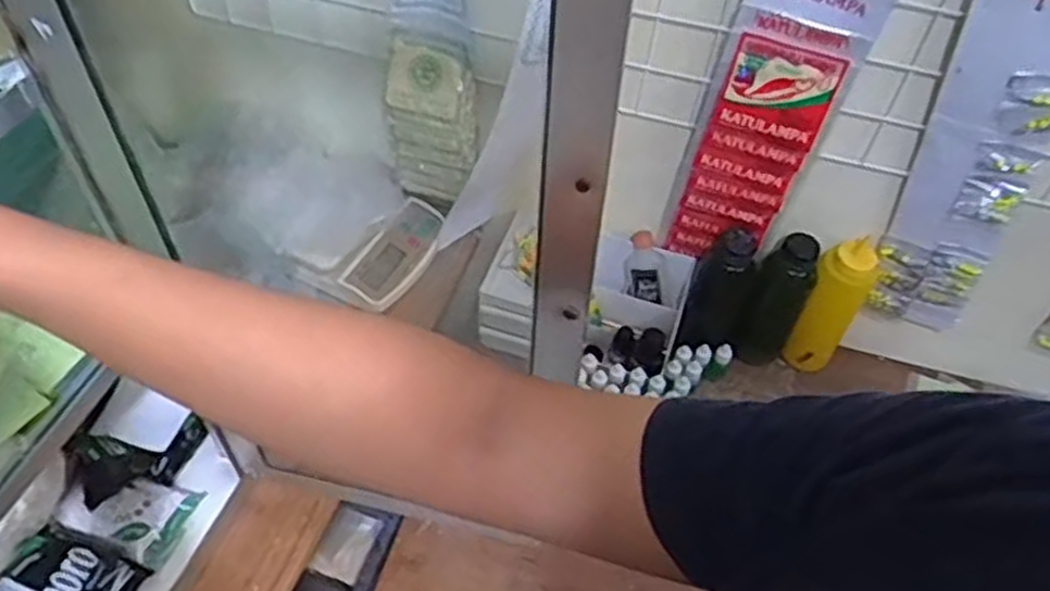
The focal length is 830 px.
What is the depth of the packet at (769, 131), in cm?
83.3
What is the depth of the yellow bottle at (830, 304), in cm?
92.4
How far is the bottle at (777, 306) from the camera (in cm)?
93.2
